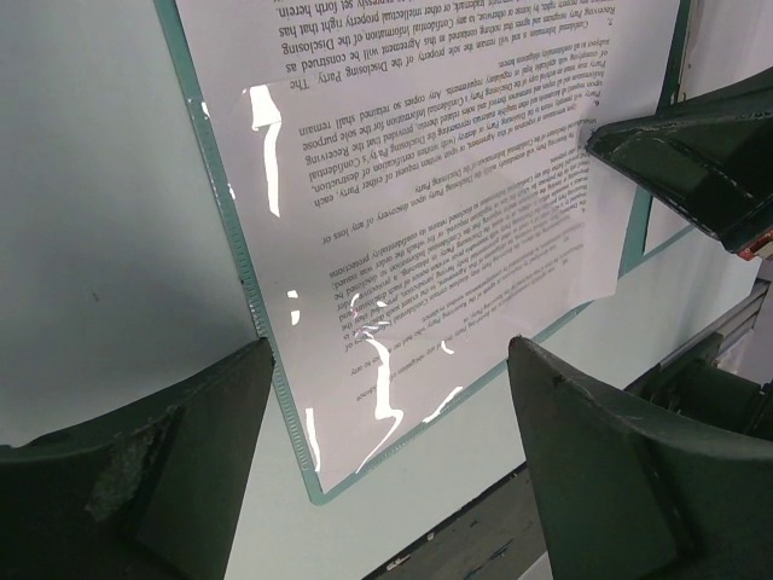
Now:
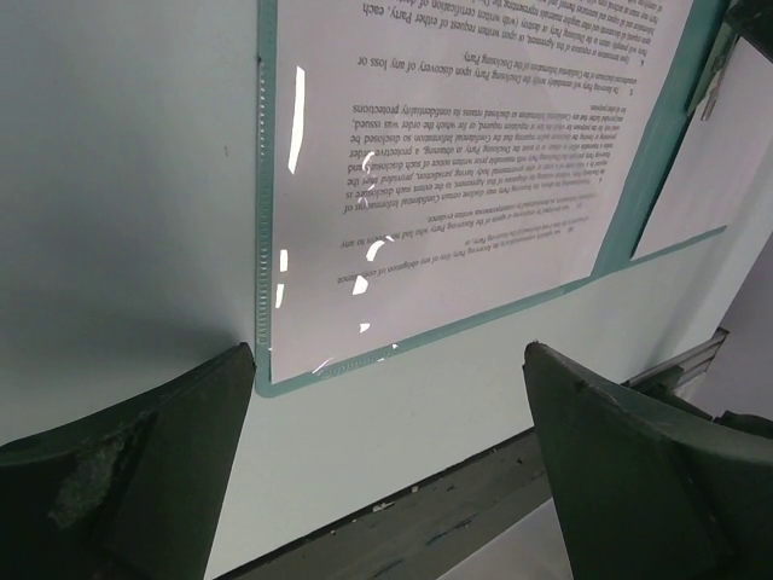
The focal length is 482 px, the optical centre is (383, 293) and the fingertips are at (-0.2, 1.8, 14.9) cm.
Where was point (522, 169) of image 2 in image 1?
[498, 241]
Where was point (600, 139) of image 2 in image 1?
[569, 179]
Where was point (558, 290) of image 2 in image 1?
[570, 314]
